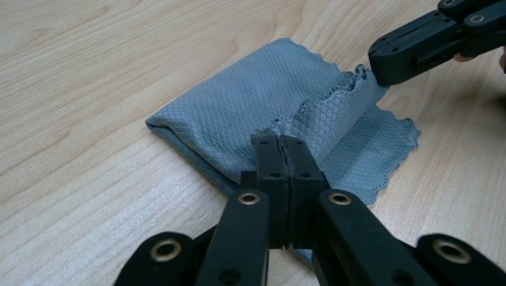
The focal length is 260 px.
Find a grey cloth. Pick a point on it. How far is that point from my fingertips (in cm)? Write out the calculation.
Where the fingertips would meet: at (275, 160), depth: about 11.4 cm
Grey cloth: at (283, 92), depth: about 17.3 cm
Ahead = object depth - fingertip depth = 17.3 - 11.4 = 5.9 cm
Right of the fingertips: about 1.1 cm
Down from the fingertips: about -4.1 cm
Straight-line distance = sqrt(ahead^2 + right^2 + down^2) = sqrt(5.9^2 + 1.1^2 + (-4.1)^2) = 7.3 cm
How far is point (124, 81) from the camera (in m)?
0.167
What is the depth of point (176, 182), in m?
0.133
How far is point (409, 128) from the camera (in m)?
0.172
